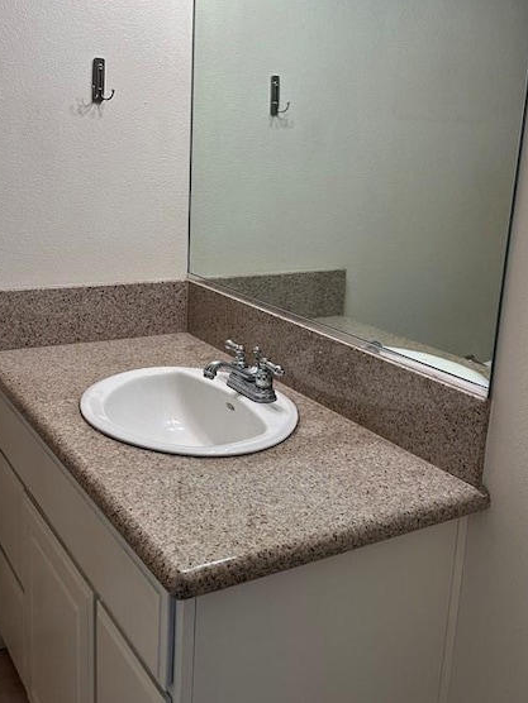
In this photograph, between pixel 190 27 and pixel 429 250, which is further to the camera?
pixel 190 27

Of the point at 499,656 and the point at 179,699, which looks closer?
the point at 179,699

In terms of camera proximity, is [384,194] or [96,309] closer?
[384,194]

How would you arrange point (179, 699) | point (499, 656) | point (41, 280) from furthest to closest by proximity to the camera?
point (41, 280), point (499, 656), point (179, 699)

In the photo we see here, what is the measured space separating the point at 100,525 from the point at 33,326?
2.67 feet

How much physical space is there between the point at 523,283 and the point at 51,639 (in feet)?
3.83

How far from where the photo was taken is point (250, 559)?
1.02 m

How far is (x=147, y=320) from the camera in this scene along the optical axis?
82.2 inches

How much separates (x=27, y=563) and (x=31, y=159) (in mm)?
965

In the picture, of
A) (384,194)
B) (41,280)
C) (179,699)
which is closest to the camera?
(179,699)

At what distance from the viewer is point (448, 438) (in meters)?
1.32

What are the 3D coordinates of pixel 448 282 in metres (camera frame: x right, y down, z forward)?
(0.34, -0.13, 1.38)

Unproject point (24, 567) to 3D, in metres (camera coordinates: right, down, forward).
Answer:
(-0.55, 0.49, 1.74)

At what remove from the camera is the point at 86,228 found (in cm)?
195

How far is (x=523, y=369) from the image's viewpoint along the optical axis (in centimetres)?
119

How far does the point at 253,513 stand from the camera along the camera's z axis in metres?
1.13

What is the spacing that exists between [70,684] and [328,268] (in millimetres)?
1010

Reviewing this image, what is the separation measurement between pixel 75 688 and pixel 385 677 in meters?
0.59

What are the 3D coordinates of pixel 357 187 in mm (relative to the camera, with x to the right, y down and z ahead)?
(207, -363, 1629)

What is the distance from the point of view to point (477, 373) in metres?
1.28

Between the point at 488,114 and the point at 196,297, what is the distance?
3.44ft

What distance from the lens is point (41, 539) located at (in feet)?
5.21

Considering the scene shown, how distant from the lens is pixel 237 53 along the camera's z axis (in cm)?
189
